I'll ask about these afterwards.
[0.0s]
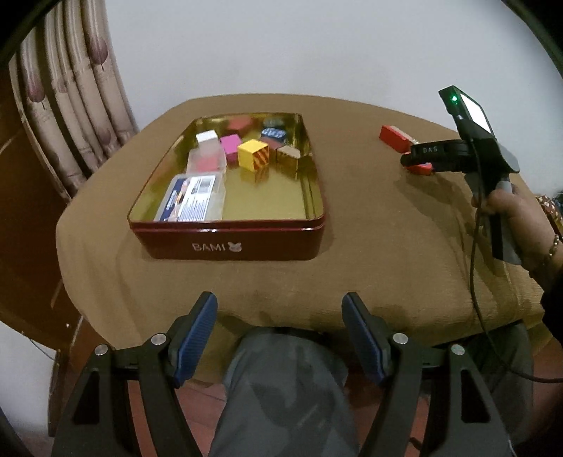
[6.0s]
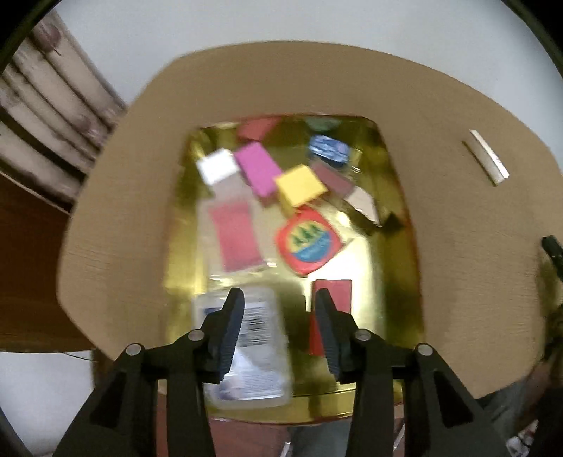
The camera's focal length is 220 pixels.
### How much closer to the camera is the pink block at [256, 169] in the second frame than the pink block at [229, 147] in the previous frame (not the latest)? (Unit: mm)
102mm

